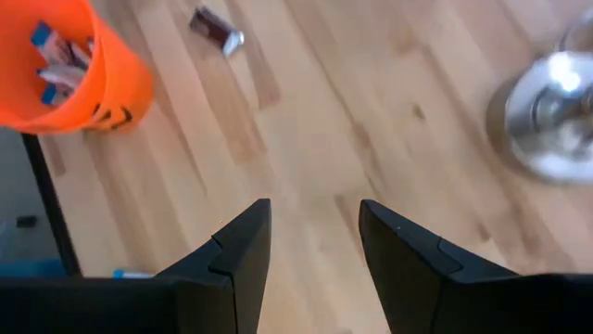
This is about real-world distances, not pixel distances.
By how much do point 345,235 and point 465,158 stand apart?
0.509 feet

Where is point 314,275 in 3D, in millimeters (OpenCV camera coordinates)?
(22, 120, 334)

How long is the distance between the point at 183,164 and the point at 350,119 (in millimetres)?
207

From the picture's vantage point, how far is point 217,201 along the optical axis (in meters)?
0.357

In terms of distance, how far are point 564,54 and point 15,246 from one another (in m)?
1.854

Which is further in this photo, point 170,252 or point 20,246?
point 20,246

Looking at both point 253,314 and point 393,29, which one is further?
point 393,29

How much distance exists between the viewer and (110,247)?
1.208 ft

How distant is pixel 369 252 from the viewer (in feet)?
0.319

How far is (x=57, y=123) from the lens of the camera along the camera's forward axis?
0.917ft

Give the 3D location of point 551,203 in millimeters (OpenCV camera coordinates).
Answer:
(267, 39, 310)

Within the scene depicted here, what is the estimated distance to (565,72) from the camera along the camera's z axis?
28.8cm

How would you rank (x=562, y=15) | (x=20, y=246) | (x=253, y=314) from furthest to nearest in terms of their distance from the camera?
(x=20, y=246) > (x=562, y=15) > (x=253, y=314)

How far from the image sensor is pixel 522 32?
332 mm

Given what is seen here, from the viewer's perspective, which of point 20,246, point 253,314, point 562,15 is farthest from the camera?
point 20,246

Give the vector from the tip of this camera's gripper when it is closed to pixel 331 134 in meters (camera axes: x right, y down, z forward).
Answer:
(0.031, -0.055, 0.239)

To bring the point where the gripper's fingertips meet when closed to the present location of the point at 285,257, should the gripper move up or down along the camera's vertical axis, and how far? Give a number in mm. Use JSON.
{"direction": "down", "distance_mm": 84}

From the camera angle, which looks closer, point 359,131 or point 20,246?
point 359,131

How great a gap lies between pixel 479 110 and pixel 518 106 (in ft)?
0.130

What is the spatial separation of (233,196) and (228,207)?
0.015m

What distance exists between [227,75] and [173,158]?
0.397ft

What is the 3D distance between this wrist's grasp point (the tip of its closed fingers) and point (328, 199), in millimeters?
234

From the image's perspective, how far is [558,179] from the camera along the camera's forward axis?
283 mm

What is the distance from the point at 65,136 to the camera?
0.393 m

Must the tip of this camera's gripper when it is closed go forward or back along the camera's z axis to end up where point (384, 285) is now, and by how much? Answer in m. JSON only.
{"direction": "back", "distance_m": 0.023}

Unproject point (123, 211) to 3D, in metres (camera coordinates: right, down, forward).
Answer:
(-0.211, 0.057, 0.371)

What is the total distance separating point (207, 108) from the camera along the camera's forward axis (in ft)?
1.220
